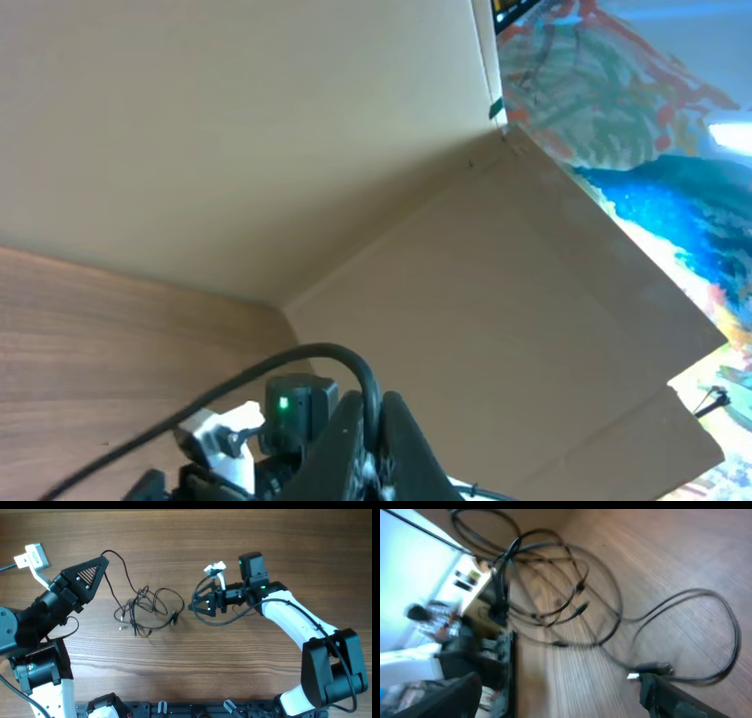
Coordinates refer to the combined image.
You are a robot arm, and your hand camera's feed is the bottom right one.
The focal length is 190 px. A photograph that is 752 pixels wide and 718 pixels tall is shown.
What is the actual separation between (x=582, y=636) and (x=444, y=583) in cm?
243.9

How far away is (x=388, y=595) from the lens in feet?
7.36

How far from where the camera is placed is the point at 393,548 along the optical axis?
1962 millimetres

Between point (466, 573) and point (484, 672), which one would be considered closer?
point (484, 672)

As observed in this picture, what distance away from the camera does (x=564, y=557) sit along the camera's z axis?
569 millimetres

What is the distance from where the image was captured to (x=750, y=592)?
196 mm

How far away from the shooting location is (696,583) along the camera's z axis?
24.1 cm

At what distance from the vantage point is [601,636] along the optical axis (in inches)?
12.52

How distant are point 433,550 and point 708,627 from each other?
2.51 meters

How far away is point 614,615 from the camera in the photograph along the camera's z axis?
0.32 meters

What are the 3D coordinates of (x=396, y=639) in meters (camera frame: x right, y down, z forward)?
(-2.351, 0.368, 2.619)

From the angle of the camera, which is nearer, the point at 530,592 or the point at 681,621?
the point at 681,621

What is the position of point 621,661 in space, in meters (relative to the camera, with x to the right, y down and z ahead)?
(0.081, 0.070, 0.268)

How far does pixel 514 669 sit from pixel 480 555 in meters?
0.56

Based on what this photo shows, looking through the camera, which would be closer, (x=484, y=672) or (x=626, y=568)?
(x=626, y=568)

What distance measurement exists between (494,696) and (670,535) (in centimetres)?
46.5

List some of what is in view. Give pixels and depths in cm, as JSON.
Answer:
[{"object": "small plug", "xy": [648, 667], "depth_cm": 23.6}]

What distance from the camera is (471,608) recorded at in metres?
2.43
